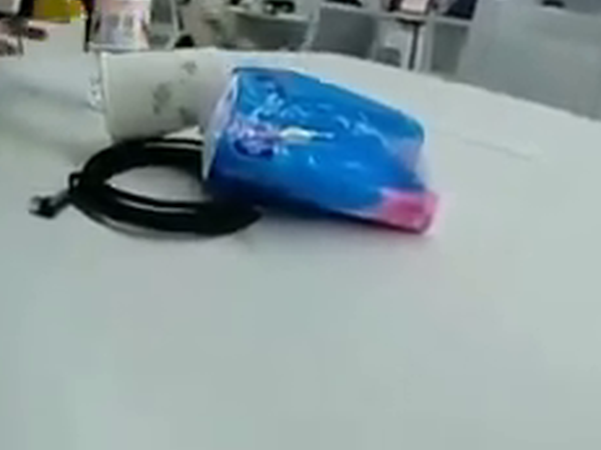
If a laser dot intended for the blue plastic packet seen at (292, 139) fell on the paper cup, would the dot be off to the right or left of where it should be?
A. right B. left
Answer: B
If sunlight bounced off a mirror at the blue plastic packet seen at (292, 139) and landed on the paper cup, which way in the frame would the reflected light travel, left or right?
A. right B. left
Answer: B
